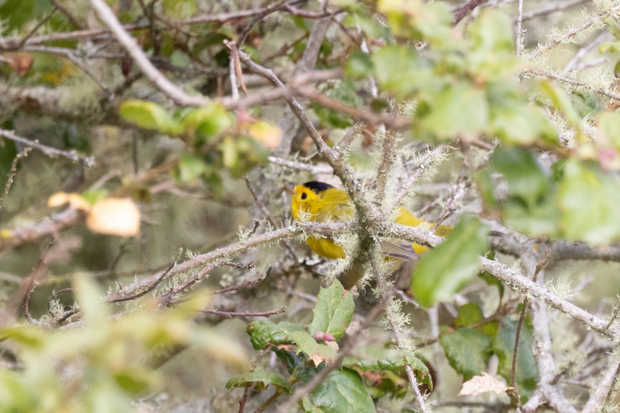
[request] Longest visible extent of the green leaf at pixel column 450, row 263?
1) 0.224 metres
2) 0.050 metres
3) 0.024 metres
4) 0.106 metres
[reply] 2) 0.050 metres
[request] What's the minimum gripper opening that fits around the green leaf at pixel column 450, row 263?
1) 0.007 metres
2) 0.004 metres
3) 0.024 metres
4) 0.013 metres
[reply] 3) 0.024 metres
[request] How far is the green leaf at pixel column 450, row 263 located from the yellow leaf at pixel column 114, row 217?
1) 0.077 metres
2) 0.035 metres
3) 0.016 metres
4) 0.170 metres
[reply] 4) 0.170 metres
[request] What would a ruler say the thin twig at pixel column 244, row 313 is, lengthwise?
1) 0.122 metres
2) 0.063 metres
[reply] 2) 0.063 metres
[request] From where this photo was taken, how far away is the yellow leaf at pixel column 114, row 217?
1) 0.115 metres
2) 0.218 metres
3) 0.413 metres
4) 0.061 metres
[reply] 3) 0.413 metres
